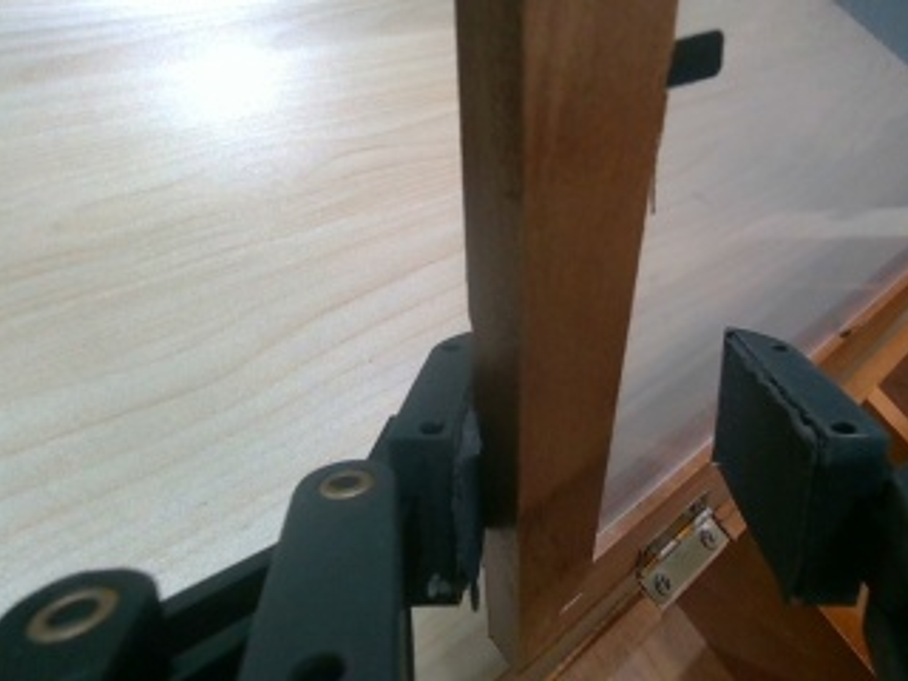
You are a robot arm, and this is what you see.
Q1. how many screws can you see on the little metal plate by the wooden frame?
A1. Two screws are visible on it.

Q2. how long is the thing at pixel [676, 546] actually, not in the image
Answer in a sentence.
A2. My estimate is 2.1 cm.

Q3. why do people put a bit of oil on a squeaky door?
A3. Oil cuts the friction between the moving metal parts, so the squeak stops.

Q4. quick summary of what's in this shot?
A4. A dark two-jaw gripper straddles the edge of a wooden frame with a clear panel, over a pale wood-grain surface.

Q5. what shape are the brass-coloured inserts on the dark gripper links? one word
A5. Round

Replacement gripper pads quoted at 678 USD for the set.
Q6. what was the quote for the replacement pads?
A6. 678 USD

